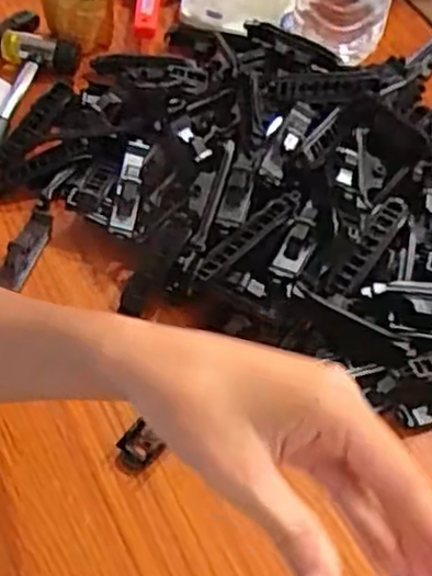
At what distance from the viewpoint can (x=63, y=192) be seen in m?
0.54

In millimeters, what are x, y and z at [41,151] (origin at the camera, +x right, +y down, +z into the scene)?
(-127, -98, 557)

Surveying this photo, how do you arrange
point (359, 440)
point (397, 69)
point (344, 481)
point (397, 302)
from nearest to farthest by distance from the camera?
1. point (359, 440)
2. point (344, 481)
3. point (397, 302)
4. point (397, 69)

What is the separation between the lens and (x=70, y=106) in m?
0.57

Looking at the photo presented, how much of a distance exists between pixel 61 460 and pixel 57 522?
0.04m

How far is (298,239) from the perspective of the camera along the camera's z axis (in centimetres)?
48.4

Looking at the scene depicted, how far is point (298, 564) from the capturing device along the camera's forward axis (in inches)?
9.78

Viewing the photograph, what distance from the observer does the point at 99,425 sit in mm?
457

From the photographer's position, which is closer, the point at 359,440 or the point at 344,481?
the point at 359,440

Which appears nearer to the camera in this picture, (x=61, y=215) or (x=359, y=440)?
(x=359, y=440)

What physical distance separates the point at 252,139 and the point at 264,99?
1.98 inches

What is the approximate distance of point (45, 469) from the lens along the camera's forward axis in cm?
44.3

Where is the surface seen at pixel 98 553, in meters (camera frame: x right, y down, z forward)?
(-0.065, 0.146, 0.418)

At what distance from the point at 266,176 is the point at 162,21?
231 millimetres

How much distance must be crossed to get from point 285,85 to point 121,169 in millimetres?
125

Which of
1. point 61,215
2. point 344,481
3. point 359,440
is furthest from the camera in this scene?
point 61,215

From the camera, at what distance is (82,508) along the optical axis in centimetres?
43.2

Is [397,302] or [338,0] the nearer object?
[397,302]

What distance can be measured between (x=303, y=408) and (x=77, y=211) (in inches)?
11.85

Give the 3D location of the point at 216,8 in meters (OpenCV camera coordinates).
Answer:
(-0.001, -0.224, 0.640)

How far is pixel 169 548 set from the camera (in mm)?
421

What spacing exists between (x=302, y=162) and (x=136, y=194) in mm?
110

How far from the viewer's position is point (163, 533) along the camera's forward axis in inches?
16.74
